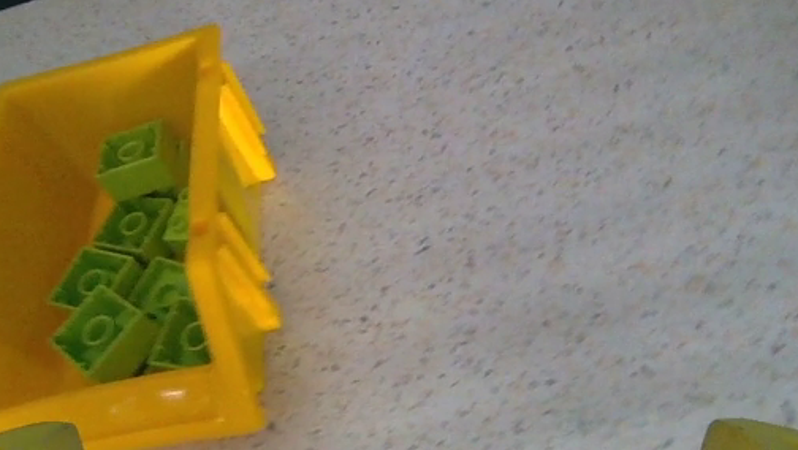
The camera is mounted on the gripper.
- Is there more horizontal room between the yellow-orange bin at pixel <27, 206> and the right edge of the photo than between it and the left edge?
[A] no
[B] yes
- [B]
- In a right-to-left scan of the image, is the lime green lego at pixel <105, 338> met after or before the midpoint?
[A] after
[B] before
- [A]
- If this photo were printed on thin paper and viewed from the printed side, on which side would the lime green lego at pixel <105, 338> be: right or left?
[A] right
[B] left
- [B]
- To photograph it on a seamless paper sweep, which of the lime green lego at pixel <105, 338> or the yellow-orange bin at pixel <27, 206> would need the longer sheet?
[A] the yellow-orange bin
[B] the lime green lego
- [A]
